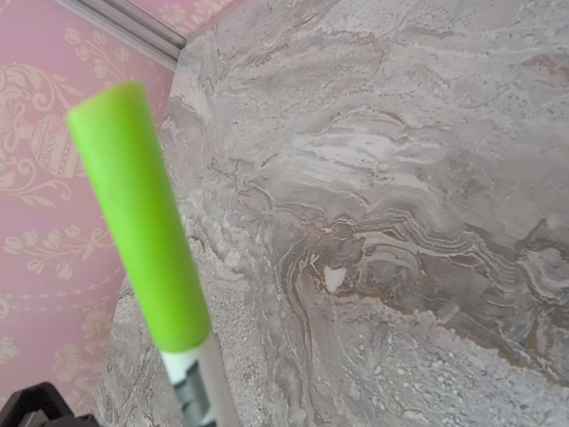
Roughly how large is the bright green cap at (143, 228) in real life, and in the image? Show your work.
Actual size ≈ 4.0 cm
Edges: (101, 92), (182, 351)
Apparent size = sqrt((182 - 101)^2 + (351 - 92)^2) = 271 px
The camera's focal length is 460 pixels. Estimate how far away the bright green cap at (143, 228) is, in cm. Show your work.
Distance from the camera = focal length * actual size / apparent size = 460 * 4.0 / 271 = 6.8 cm
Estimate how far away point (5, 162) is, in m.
0.623
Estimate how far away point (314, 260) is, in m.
0.353
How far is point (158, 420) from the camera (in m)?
0.473
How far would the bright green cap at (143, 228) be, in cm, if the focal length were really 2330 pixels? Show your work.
Distance from the camera = focal length * actual size / apparent size = 2330 * 4.0 / 271 = 34.4 cm
